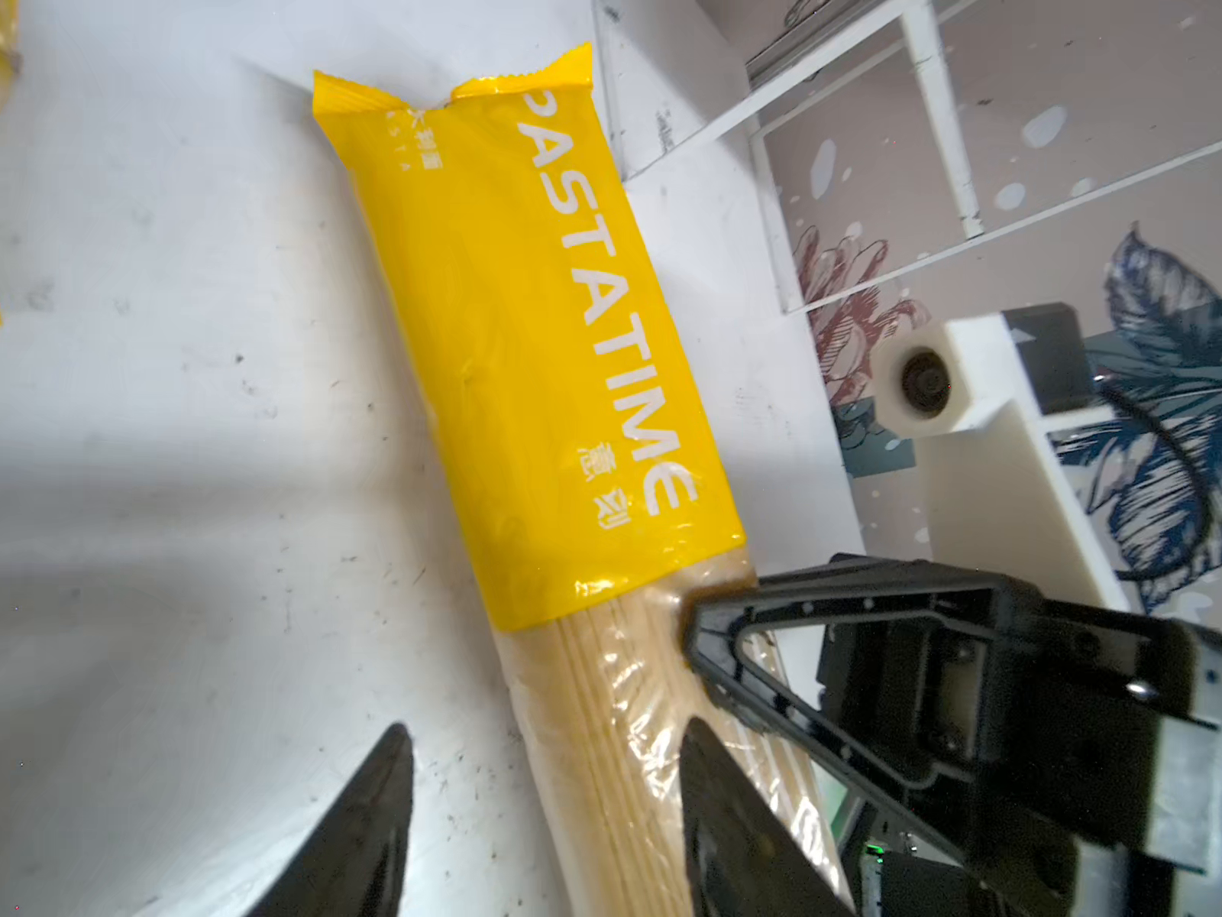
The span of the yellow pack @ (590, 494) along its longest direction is 157 mm.
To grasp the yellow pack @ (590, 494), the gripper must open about 78 mm.
